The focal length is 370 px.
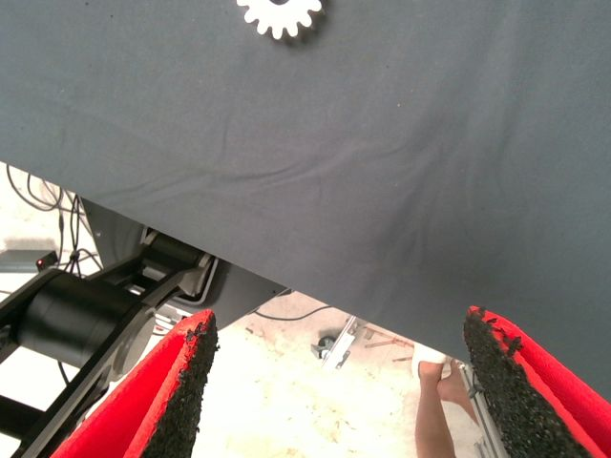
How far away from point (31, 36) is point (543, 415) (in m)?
0.342

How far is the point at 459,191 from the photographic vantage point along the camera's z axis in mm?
258

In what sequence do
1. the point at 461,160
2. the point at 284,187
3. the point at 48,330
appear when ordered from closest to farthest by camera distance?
the point at 461,160 → the point at 284,187 → the point at 48,330

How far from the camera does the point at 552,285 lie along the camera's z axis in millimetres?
275

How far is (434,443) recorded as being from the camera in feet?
3.658

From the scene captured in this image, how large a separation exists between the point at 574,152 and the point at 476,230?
0.079 meters

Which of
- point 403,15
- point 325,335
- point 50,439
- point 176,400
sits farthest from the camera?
point 325,335

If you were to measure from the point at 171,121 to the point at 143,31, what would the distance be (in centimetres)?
6.1

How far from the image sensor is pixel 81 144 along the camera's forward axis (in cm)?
27.8

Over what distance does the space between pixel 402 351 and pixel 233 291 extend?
794 millimetres

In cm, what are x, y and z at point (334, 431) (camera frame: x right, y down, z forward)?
(10.4, 92.8, 162.5)

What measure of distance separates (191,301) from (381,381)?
2.966 feet

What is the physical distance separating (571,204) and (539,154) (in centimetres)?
4.5

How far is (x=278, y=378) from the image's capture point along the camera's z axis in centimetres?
155.0

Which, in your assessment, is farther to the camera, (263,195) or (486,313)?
(263,195)

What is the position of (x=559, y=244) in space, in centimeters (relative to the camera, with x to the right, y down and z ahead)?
(18.0, 1.5, 26.3)

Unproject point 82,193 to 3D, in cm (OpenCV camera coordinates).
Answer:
(-18.4, -2.5, 29.1)

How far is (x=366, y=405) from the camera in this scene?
1.562 meters

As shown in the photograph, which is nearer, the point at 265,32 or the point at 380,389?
the point at 265,32

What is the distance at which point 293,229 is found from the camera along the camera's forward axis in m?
0.285

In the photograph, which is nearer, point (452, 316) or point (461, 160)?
point (461, 160)

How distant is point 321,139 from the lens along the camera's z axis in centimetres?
25.8

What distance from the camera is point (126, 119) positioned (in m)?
0.269
